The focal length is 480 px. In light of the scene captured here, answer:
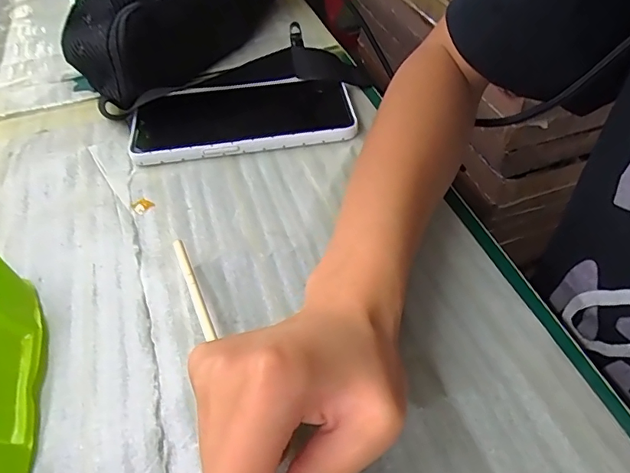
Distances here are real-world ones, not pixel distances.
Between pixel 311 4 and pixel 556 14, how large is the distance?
368 millimetres

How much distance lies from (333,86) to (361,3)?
2.712 ft

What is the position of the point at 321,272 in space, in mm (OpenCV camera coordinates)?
(3, 17, 229)

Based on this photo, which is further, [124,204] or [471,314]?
[124,204]

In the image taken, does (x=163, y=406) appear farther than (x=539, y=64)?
No

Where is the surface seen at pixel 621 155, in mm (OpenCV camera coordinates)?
(156, -41, 238)

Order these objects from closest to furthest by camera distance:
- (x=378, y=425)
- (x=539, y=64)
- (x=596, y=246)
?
(x=378, y=425) → (x=539, y=64) → (x=596, y=246)

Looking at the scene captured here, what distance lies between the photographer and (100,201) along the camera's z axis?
323mm

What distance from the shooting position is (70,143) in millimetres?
361

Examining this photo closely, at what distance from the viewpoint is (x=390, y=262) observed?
0.215 metres

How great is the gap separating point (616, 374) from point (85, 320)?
1.042ft

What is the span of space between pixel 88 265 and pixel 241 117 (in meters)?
0.164

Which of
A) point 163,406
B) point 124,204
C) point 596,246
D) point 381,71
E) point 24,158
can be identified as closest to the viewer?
point 163,406

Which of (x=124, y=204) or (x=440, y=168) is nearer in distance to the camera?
(x=440, y=168)

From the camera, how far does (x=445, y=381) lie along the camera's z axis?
0.724 ft

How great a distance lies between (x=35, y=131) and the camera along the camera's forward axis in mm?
382

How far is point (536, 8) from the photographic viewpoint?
0.229 m

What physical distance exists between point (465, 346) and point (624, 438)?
7.5 centimetres

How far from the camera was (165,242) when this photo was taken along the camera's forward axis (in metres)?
0.294

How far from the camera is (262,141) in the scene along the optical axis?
34.3cm

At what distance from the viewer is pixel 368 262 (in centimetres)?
21.4

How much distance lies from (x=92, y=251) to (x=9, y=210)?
77 millimetres

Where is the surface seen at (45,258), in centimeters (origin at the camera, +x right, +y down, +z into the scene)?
(-16.0, 1.3, 29.0)
